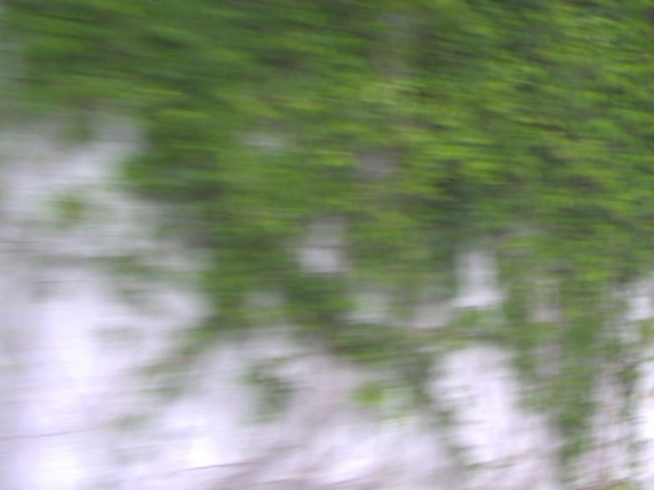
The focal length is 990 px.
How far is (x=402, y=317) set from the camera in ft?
15.3

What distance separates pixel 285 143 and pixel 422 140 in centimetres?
60

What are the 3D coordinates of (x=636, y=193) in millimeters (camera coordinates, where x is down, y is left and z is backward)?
(-291, -1754, -5451)

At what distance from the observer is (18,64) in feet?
12.4

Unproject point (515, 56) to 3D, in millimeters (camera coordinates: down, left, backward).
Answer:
(-936, -953, -5001)

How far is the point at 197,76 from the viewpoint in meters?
3.98

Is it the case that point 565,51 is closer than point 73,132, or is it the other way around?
point 73,132

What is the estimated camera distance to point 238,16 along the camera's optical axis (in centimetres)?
418

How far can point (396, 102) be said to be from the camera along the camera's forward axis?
441 centimetres

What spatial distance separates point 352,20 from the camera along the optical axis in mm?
4362

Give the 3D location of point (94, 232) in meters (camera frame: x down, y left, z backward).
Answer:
(-0.04, 0.83, -3.94)

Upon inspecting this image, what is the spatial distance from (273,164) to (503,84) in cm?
129

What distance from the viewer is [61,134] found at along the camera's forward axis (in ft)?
12.7

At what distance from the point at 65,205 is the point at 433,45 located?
176 centimetres

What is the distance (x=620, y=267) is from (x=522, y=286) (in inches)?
30.4

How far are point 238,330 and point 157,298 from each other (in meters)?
0.34

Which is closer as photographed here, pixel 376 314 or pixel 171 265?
pixel 171 265

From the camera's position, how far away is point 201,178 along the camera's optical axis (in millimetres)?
3989

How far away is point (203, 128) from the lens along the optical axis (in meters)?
3.98

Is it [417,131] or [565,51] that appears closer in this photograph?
[417,131]

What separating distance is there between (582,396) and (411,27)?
6.85ft

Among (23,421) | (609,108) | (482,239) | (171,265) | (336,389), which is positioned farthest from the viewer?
(609,108)

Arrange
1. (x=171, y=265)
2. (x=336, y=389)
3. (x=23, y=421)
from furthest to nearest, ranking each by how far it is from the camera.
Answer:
1. (x=336, y=389)
2. (x=171, y=265)
3. (x=23, y=421)
